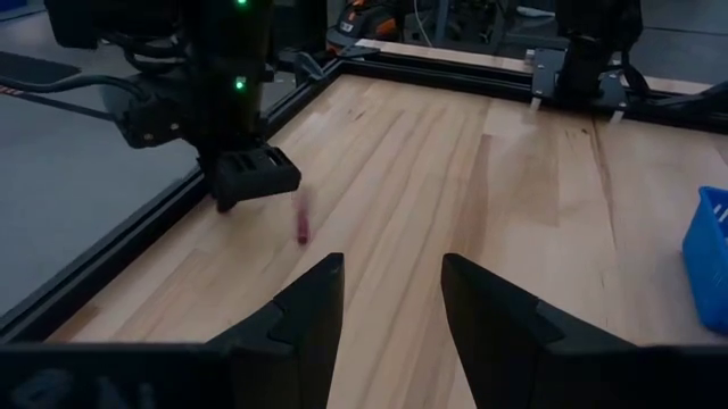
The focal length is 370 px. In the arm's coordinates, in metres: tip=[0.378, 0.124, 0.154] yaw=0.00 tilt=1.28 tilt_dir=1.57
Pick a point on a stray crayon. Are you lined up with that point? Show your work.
Stray crayon: pixel (303, 227)
Where the gripper would land if lowered vertically: below the image
Offset right in the image ≈ -0.069 m
Offset up in the image ≈ 0.189 m
Image right, in the arm's axes = (cos(yaw), sin(yaw)) = (cos(0.00), sin(0.00)) = (1.000, 0.000)
Image up, in the arm's axes = (-sin(yaw), cos(yaw)) = (0.000, 1.000)
Move = offset right · image right + offset up · image up = -0.069 · (1.000, 0.000) + 0.189 · (0.000, 1.000) = (-0.069, 0.189) m
Target = tip + move = (0.378, 0.124) + (-0.069, 0.189) = (0.309, 0.313) m
Distance to move = √((-0.069)² + 0.189²) = 0.201 m
Lined up (within 0.02 m)? 0.201 ≥ 0.02, so no
